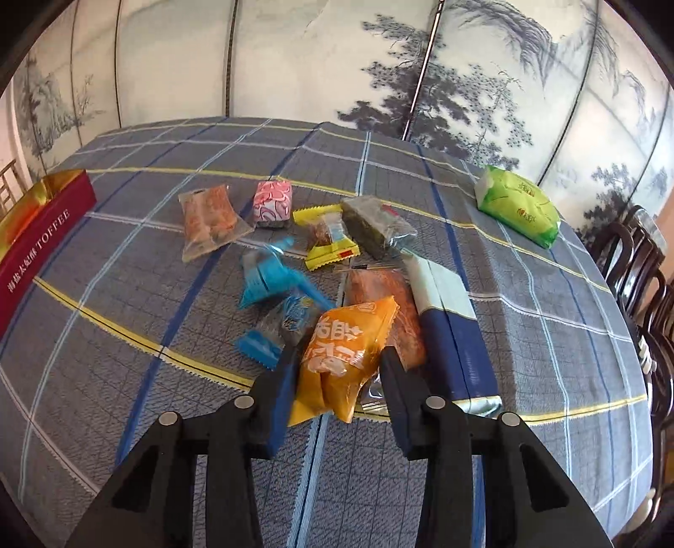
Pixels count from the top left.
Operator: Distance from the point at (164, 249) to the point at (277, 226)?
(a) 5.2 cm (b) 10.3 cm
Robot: b
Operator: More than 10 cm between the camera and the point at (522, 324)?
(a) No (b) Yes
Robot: b
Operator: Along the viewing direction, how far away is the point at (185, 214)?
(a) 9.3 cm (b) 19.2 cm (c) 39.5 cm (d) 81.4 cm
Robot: b
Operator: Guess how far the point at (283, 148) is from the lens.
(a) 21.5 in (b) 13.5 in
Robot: b
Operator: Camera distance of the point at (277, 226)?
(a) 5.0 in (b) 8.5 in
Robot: b
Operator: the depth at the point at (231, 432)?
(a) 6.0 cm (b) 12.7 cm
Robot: a
